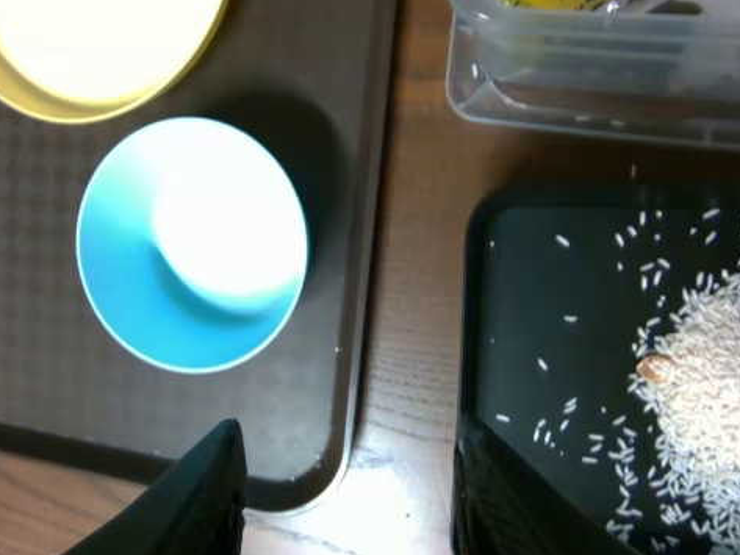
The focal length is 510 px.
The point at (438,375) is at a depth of twenty-seven centimetres.
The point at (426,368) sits twenty-seven centimetres from the camera.
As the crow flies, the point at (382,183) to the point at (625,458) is eighteen centimetres.
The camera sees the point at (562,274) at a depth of twenty-five centimetres.
